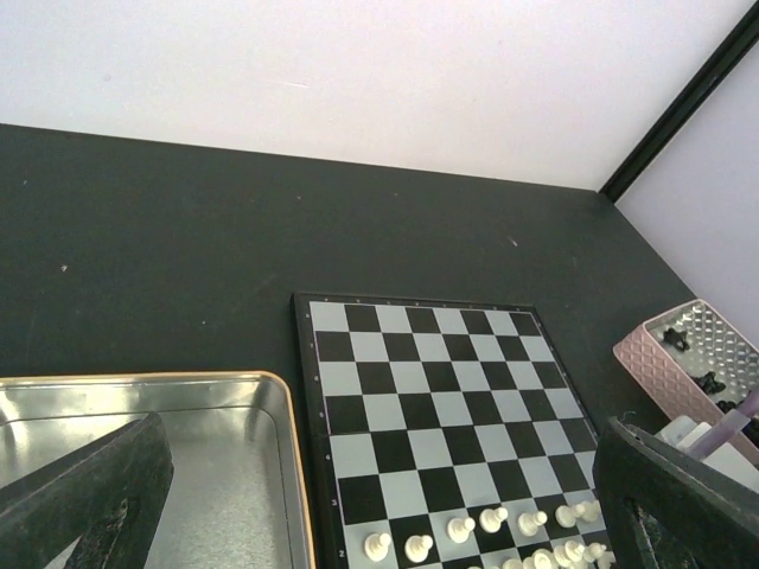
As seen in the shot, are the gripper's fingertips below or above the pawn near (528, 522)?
Above
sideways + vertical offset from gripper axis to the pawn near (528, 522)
Right 107 millimetres and down 234 millimetres
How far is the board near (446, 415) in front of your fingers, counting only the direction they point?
235 millimetres
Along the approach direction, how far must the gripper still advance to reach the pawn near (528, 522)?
164 millimetres
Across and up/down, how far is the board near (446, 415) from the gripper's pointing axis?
Right 51 millimetres and down 194 millimetres
